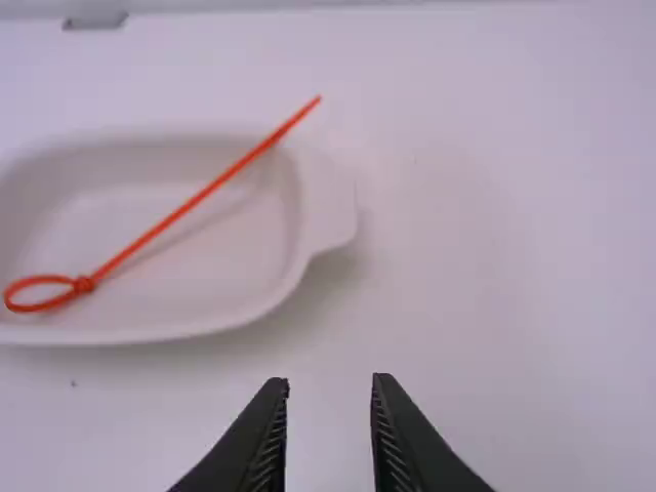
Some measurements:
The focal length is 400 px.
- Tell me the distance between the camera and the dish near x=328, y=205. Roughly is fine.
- 21 cm
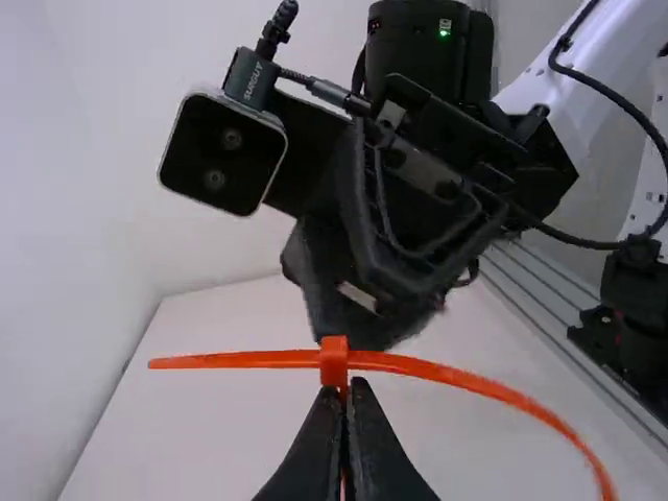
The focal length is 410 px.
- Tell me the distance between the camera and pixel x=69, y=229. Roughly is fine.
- 66 cm
